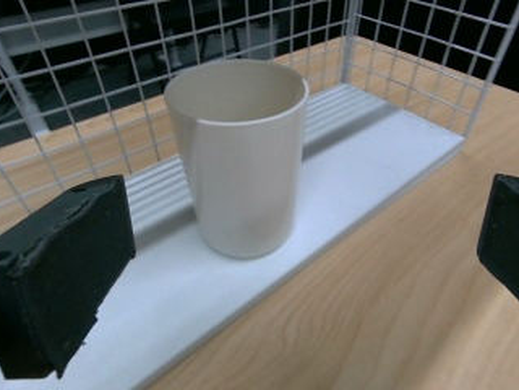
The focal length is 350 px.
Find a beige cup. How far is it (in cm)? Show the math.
Location: (235, 99)
Opposite edges: (235, 60), (235, 255)
Apparent span = 255 − 60 = 195 px
True span ≈ 11.5 cm
Depth = focal length × true span / apparent span = 350 × 11.5 / 195 = 20.6 cm
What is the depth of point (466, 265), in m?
0.244
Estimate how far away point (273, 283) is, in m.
0.213
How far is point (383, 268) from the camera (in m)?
0.240
